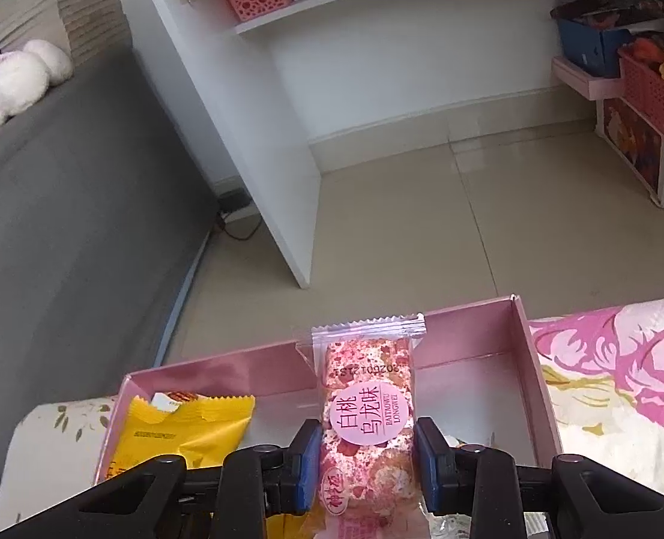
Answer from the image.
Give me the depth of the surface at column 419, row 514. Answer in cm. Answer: 11.7 cm
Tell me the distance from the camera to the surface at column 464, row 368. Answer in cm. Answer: 24.1 cm
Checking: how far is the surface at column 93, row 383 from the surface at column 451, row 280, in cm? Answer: 60.2 cm
